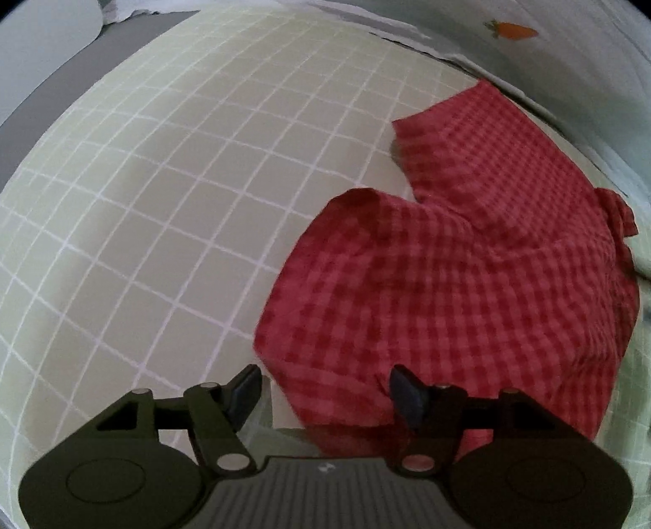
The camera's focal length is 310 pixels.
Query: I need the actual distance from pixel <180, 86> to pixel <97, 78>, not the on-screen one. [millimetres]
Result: 164 mm
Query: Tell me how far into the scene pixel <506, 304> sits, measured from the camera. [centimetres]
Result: 20.5 cm
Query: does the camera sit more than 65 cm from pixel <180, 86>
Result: no
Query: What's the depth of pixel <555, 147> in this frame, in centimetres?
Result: 31.6 cm
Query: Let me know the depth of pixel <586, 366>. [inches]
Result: 7.0 in
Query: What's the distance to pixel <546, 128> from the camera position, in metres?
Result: 0.358 m
